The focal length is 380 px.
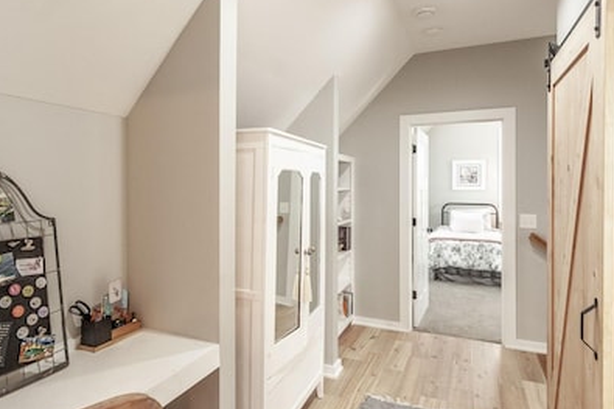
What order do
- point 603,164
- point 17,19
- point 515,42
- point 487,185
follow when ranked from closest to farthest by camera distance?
point 17,19, point 603,164, point 515,42, point 487,185

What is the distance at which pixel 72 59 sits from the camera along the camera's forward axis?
1.35 metres

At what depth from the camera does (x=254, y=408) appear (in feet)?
5.94

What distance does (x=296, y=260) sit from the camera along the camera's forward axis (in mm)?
2161

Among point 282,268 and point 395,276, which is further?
point 395,276

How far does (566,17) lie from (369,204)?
216 cm

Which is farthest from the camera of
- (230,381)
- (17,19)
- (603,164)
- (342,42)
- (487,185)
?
(487,185)

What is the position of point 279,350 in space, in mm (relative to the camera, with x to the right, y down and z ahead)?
(-144, 717, 1941)

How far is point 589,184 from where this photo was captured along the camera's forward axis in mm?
1548

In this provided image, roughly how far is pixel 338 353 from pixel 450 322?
4.95ft

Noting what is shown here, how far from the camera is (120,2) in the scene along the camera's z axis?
4.28ft

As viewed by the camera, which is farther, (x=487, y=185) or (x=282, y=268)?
(x=487, y=185)

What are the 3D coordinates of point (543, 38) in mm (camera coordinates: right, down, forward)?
(1982, -1411, 3245)

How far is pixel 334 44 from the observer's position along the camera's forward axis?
248 cm

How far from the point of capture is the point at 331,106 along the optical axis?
2759 millimetres

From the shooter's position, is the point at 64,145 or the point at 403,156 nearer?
the point at 64,145

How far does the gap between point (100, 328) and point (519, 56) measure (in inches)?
144

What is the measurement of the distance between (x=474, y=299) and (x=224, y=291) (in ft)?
13.3

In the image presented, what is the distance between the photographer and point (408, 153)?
12.1 feet

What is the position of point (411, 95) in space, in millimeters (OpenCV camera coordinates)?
(985, -1049, 3660)

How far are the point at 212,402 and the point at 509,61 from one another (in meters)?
3.46

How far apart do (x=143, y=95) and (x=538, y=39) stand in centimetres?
326

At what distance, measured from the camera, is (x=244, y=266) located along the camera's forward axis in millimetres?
1798
